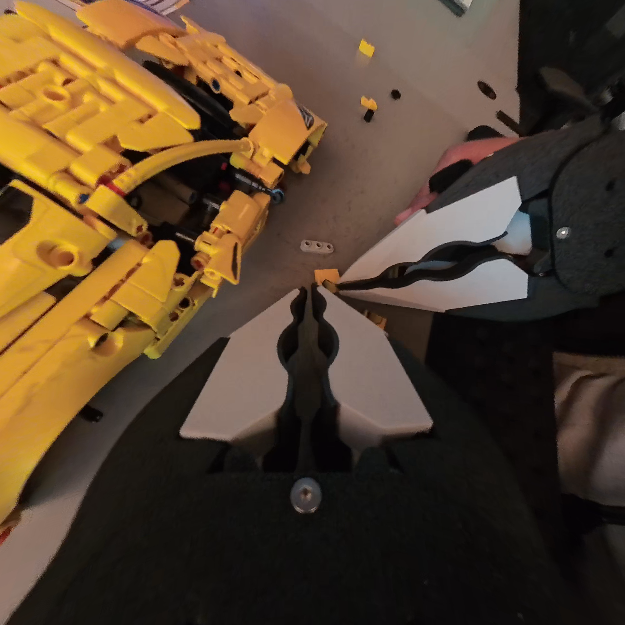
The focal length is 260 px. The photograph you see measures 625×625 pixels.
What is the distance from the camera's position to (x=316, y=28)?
0.277m

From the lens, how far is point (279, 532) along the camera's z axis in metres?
0.045

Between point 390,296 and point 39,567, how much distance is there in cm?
18.8

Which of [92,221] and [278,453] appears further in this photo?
[278,453]

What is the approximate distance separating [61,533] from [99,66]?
17.2 cm

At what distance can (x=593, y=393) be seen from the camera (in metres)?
0.204

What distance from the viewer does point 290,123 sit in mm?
144

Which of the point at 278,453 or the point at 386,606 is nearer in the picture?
the point at 386,606

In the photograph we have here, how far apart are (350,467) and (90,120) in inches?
7.14

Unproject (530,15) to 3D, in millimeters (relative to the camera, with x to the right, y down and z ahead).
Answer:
(669, -914, 807)

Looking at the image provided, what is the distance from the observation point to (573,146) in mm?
115

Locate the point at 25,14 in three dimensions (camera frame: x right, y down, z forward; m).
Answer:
(-0.098, -0.101, 0.089)

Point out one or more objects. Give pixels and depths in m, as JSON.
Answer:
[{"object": "grey three-hole beam", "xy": [317, 245], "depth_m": 0.184}, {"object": "yellow lego car", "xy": [118, 189], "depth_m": 0.082}]

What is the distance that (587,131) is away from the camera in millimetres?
112

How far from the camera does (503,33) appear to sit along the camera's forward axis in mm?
504

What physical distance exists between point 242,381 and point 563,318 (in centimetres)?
26.5

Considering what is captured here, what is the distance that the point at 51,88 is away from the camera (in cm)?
8.4

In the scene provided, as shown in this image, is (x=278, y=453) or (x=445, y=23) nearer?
(x=278, y=453)
